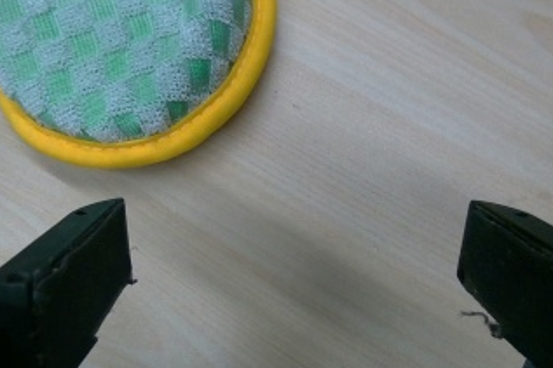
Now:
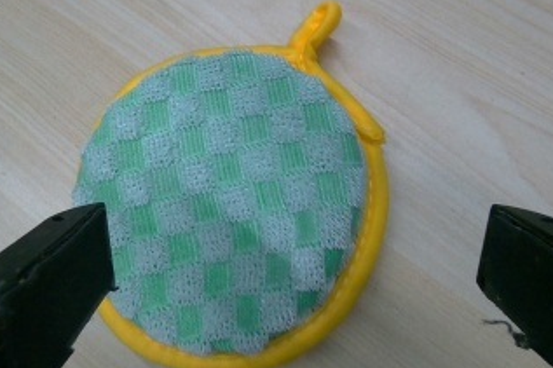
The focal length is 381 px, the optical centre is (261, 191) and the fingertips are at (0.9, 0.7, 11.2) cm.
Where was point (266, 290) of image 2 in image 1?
[160, 65]
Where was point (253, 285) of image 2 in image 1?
[149, 63]
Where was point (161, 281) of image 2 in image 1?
[66, 75]
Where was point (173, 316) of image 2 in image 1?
[79, 103]
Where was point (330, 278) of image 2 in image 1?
[219, 51]
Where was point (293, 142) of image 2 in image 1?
out of view
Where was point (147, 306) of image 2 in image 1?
[54, 98]
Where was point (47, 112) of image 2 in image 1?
out of view
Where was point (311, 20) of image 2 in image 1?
out of view
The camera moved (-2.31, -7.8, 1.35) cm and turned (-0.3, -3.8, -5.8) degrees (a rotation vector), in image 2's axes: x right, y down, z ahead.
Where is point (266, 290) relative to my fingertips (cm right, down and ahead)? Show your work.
Match in image 1: (160, 65)
Lens distortion: small
Without the rotation = (160, 65) rotated by (0.3, 3.8, 5.8) degrees = (200, 56)
Disparity in y = 56 - 290 = -234 px
Pixels from centre = 56 - 191 = -135 px
Depth = (focal length * move down - pixels from centre * move ahead) / disparity = (381 * (-7.8) - (-135) * 1.35) / (-234) = (-2971.8 - (-182.25)) / (-234) = -2789.55 / (-234) = 11.9 cm
Right of the camera = (x - centre x) * depth / focal length = (266 - 261) * 11.9 / 381 = 0.2 cm
Down from the camera = (y - centre y) * depth / focal length = (290 - 191) * 11.9 / 381 = 3.1 cm
From the fingertips = (right, down, depth) - fingertips = (0.2, 3.1, 11.9) - (0.9, 0.7, 11.2) = (-0.7, 2.4, 0.7) cm
Would the fingertips close on that exact spot? no
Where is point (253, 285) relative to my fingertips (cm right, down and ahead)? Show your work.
Match in image 1: (149, 63)
Lens distortion: small
Without the rotation = (149, 63) rotated by (0.3, 3.8, 5.8) degrees = (189, 54)
Disparity in y = 54 - 285 = -231 px
Pixels from centre = 54 - 191 = -137 px
Depth = (focal length * move down - pixels from centre * move ahead) / disparity = (381 * (-7.8) - (-137) * 1.35) / (-231) = (-2971.8 - (-184.95)) / (-231) = -2786.85 / (-231) = 12.1 cm
Right of the camera = (x - centre x) * depth / focal length = (253 - 261) * 12.1 / 381 = -0.3 cm
Down from the camera = (y - centre y) * depth / focal length = (285 - 191) * 12.1 / 381 = 3.0 cm
From the fingertips = (right, down, depth) - fingertips = (-0.3, 3.0, 12.1) - (0.9, 0.7, 11.2) = (-1.2, 2.3, 0.9) cm
Would the fingertips close on that exact spot? no
